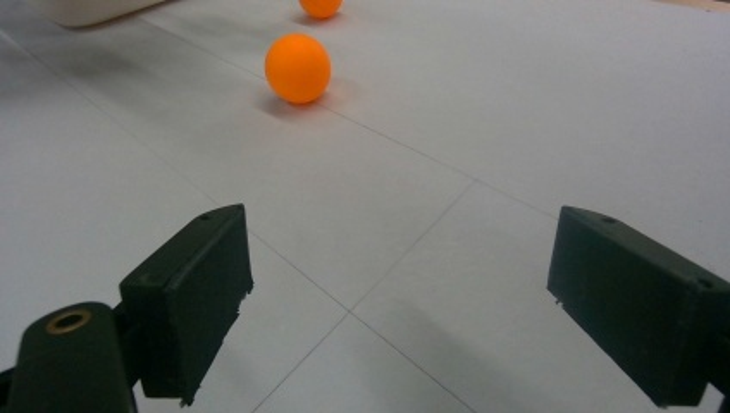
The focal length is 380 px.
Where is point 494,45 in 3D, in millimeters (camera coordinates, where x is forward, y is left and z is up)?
(283, -99, 122)

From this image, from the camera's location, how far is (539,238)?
160mm

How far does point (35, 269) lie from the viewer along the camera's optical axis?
0.523ft

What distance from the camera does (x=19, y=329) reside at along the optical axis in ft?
0.443

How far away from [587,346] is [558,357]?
0.012 m

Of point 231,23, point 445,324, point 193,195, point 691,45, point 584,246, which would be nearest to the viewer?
point 584,246

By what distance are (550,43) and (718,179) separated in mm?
153

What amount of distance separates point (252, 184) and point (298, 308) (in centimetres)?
7.6

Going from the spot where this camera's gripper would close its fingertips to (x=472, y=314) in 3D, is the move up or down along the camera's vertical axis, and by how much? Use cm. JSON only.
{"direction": "down", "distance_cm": 3.3}

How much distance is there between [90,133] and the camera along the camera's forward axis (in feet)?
0.744

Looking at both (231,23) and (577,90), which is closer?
(577,90)

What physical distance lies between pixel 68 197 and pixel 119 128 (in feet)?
0.194

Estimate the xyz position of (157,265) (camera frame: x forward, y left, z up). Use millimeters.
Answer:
(68, 38, -11)

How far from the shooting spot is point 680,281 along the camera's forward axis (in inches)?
2.40

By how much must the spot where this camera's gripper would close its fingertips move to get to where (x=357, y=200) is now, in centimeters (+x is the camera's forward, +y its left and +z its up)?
(6.8, 1.2, 0.9)

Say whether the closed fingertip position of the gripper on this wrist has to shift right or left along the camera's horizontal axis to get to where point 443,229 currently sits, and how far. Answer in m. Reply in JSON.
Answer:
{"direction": "right", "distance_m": 0.026}

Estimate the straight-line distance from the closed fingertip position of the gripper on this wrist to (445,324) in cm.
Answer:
4.8

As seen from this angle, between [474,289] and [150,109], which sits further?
[150,109]

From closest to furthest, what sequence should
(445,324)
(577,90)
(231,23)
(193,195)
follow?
(445,324) < (193,195) < (577,90) < (231,23)

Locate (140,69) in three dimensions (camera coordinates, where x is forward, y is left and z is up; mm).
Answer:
(281, 169, 103)

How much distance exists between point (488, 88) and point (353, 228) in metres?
0.141

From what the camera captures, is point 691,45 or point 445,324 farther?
point 691,45

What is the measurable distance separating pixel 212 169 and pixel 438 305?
0.136 m

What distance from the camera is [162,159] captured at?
0.207 meters

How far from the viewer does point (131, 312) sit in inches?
2.49

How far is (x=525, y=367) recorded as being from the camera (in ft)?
0.408

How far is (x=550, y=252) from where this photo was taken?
0.511 ft
